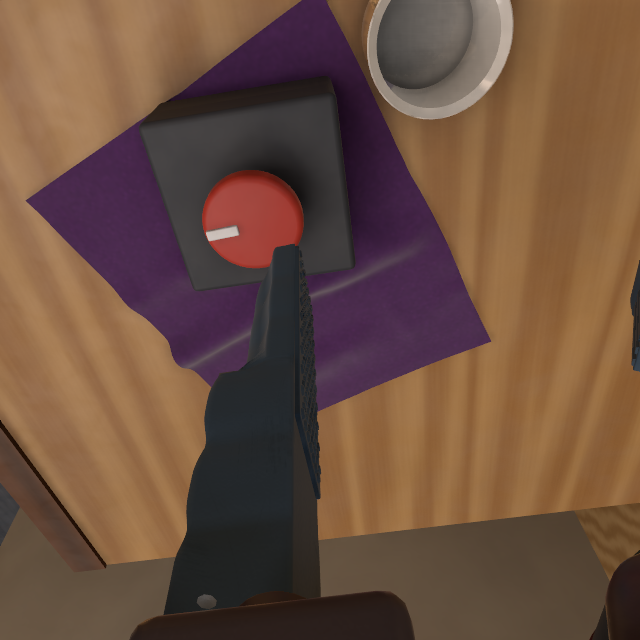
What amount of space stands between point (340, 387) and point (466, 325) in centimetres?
12.5

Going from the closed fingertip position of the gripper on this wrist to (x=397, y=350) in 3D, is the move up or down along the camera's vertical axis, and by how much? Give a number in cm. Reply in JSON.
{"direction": "down", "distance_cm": 4.2}

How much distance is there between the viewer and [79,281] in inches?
15.37

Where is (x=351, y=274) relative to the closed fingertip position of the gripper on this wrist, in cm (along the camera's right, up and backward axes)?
(2.9, 1.9, -18.0)

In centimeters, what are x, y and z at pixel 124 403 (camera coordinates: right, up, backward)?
(-18.1, -7.7, -46.7)

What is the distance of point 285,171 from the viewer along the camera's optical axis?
0.29m

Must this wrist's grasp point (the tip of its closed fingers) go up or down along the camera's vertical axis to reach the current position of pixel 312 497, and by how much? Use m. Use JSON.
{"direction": "down", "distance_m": 0.062}

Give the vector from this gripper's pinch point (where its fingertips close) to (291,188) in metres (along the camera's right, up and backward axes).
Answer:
(-0.011, 0.056, -0.073)

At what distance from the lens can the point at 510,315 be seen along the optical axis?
1.394ft

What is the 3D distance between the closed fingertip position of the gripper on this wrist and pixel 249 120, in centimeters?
12.2

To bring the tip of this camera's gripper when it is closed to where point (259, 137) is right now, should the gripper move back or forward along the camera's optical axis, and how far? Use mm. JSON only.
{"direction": "forward", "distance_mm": 76}

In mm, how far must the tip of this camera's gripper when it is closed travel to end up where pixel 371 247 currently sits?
179

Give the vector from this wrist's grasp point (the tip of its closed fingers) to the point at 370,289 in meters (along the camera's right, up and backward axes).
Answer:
(0.045, 0.009, -0.200)

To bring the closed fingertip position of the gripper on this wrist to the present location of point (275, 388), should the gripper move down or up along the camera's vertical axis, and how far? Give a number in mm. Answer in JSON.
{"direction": "down", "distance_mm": 32}

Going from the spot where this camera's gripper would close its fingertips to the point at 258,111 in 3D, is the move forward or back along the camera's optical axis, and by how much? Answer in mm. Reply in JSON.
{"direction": "forward", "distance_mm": 69}

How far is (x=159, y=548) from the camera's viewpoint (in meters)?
0.61

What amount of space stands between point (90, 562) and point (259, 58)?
594mm

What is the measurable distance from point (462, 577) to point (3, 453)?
1.21 m

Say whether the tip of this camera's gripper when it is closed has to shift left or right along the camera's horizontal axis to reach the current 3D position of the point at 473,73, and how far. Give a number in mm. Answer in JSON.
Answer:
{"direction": "right", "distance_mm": 91}

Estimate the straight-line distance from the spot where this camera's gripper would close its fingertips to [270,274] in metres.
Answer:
0.03
